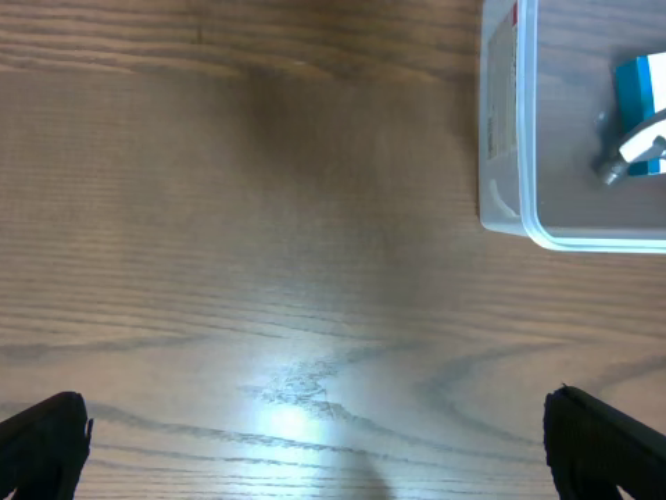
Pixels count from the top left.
[request] Please report the distance between the lens and the point at (401, 231). Measure in m. No need to be exact. Just the number.
[reply] 0.32
[request] Need depth of the point at (483, 250) from the camera. Measure in m. No need to be exact. Just the number.
[reply] 0.32
[request] I want to know how far the point at (9, 297) is from the camera. Measure in m. No need to be exact. Just the number.
[reply] 0.31
[request] Report the depth value at the point at (451, 385). Measure in m. No need to be exact. Just the number.
[reply] 0.32
[request] What distance separates the point at (539, 313) from the camera (m)? No need to be exact. Just the number.
[reply] 0.32
